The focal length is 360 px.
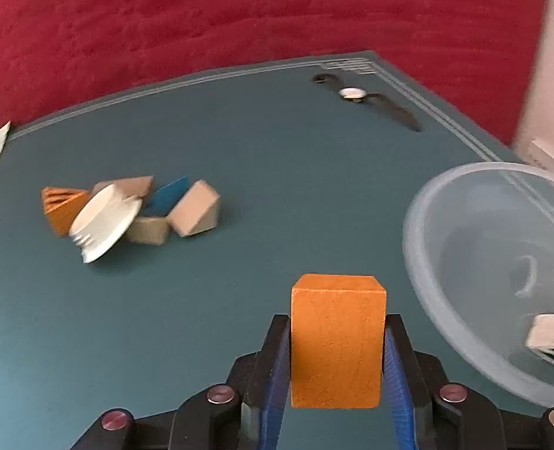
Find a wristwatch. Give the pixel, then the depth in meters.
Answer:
(368, 100), 0.426 meters

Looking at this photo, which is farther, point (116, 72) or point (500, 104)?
point (500, 104)

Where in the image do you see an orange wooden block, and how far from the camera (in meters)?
[337, 338], 0.108 meters

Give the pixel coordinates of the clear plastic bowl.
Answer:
(433,288)

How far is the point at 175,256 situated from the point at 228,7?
40.2 centimetres

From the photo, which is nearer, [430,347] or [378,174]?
[430,347]

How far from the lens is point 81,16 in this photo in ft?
1.346

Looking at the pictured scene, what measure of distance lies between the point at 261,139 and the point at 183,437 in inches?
13.03

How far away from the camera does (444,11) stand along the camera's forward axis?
21.41 inches

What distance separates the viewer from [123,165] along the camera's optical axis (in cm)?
35.4

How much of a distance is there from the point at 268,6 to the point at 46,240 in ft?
1.442

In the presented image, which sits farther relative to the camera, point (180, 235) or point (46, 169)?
point (46, 169)

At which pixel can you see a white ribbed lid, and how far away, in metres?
[103, 221], 0.241 metres

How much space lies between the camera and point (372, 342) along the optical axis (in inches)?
4.18

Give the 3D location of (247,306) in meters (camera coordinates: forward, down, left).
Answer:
(0.228, 0.051, 0.019)

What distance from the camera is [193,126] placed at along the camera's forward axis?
15.78 inches

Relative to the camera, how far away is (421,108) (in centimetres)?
41.5

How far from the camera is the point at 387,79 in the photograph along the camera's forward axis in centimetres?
48.4

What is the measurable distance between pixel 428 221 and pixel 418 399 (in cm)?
17.8

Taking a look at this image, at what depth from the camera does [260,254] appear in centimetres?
25.9

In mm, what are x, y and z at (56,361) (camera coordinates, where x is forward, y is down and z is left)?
(201, 87, 152)
